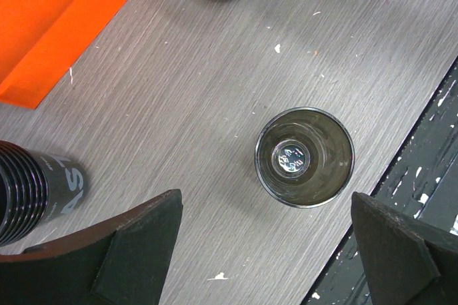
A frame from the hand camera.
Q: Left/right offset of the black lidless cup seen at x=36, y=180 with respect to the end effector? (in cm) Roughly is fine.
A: left 18 cm
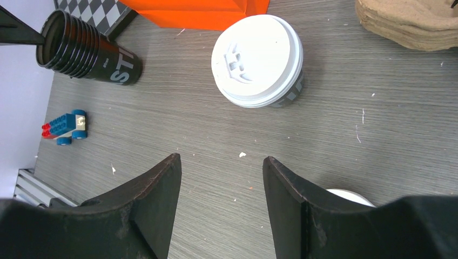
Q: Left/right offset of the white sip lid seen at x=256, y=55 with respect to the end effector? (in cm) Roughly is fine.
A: right 3 cm
